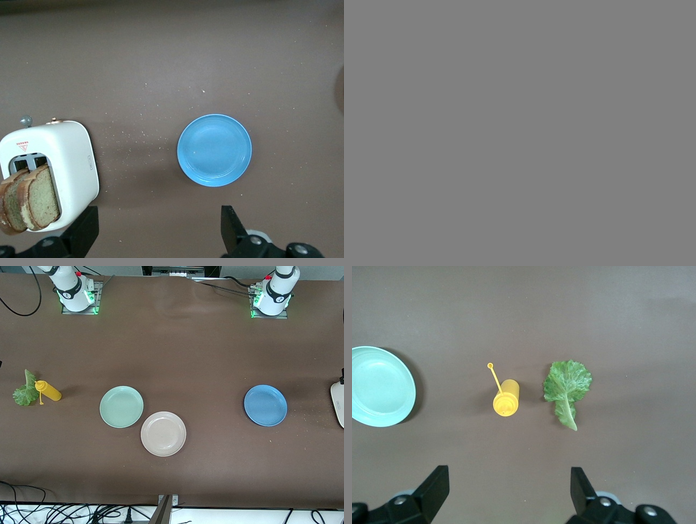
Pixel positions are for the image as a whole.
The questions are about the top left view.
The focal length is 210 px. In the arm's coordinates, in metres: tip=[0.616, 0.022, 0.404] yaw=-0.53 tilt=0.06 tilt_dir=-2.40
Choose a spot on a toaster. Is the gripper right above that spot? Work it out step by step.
Toaster: pixel (73, 161)
Where the gripper would land: (172, 132)
Gap right in the picture ~ -0.217 m
Gap up in the picture ~ -0.044 m
Picture right, in the arm's axes = (cos(yaw), sin(yaw)) = (cos(-0.53), sin(-0.53)) = (0.863, -0.506)
Picture up, in the arm's axes = (-sin(yaw), cos(yaw)) = (0.506, 0.863)
Move = gap right * picture right + gap up * picture up = -0.217 * (0.863, -0.506) + (-0.044) * (0.506, 0.863) = (-0.210, 0.072) m
New position = tip + move = (0.616, 0.022) + (-0.210, 0.072) = (0.406, 0.094) m
Distance to move = sqrt((-0.210)**2 + 0.072**2) = 0.222 m
Lined up (within 0.02 m)? 0.222 >= 0.02, so no
